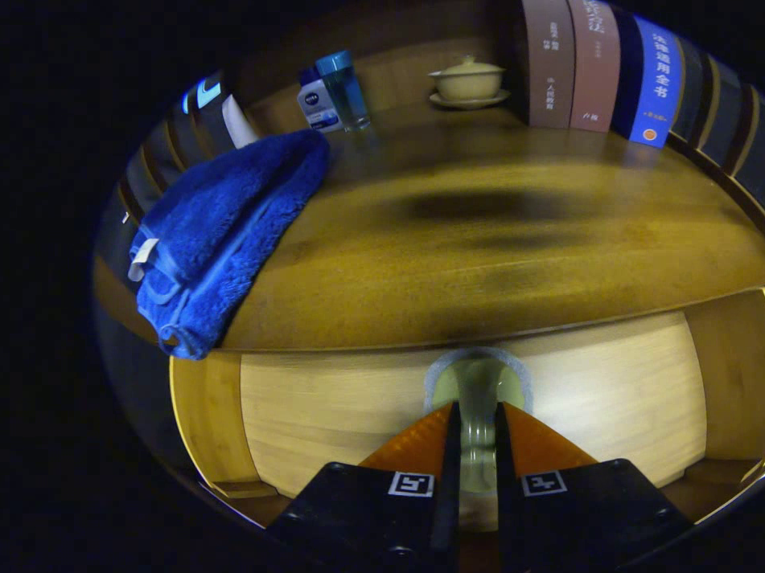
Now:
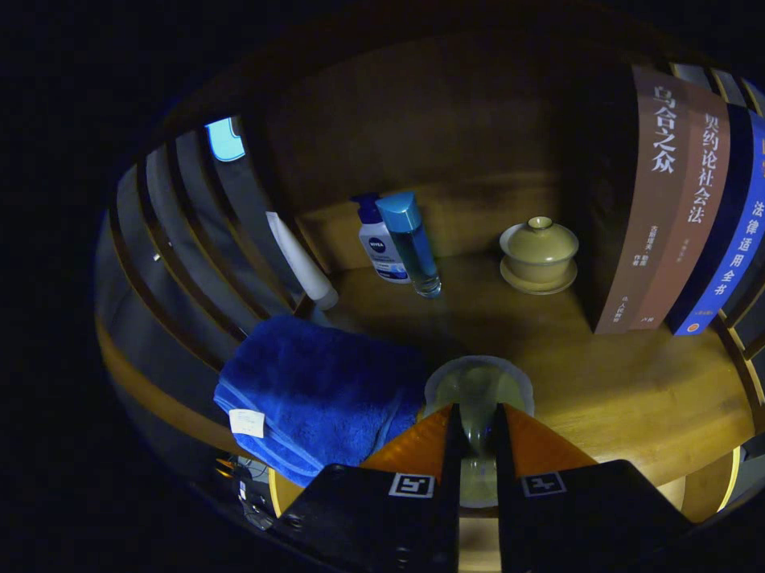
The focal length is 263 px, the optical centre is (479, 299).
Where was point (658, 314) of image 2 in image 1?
[601, 113]
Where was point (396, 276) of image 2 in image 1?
[328, 123]
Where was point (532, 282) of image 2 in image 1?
[460, 94]
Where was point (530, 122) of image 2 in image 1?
[461, 9]
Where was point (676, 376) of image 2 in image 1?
[641, 167]
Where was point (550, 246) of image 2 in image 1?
[474, 65]
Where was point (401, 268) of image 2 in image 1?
[332, 113]
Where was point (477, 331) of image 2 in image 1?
[398, 138]
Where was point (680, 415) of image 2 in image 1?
[663, 200]
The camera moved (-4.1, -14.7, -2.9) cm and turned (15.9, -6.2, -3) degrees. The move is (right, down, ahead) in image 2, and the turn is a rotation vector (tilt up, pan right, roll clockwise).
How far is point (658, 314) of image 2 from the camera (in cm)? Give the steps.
Same point in image 1: (601, 113)
Lens distortion: too large to triangulate
Depth ≈ 20.9 cm
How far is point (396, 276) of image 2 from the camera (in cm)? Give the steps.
Same point in image 1: (328, 123)
Lens distortion: too large to triangulate
Depth ≈ 30.9 cm
